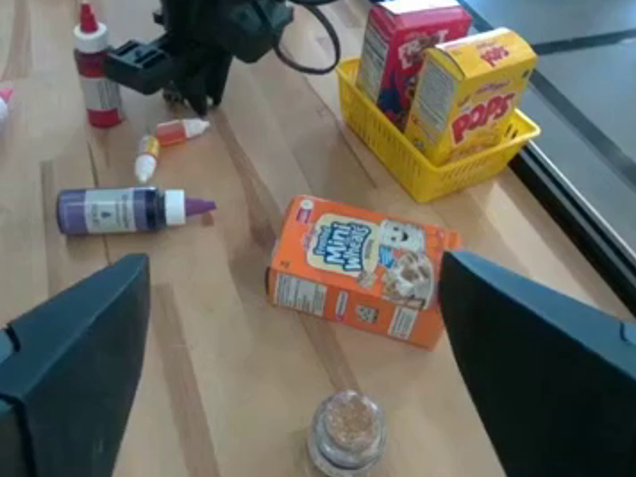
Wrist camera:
1. whats closer to the camera the orange cereal box at (x=354, y=270) or the yellow basket at (x=426, y=179)
the orange cereal box
2. the purple bottle at (x=100, y=211) how wide
1.3 inches
3. Please tell me how long the purple bottle at (x=100, y=211) is.
4.6 inches
4. Estimate the real-world distance between the orange cereal box at (x=354, y=270) and the red-capped bottle at (x=100, y=90).
10.9 inches
5. Work out which of the red-capped bottle at (x=100, y=90) and the purple bottle at (x=100, y=211) is closer to the camera.
the purple bottle
6. How far is the purple bottle at (x=100, y=211) located from the yellow basket at (x=426, y=179)?
10.0 inches
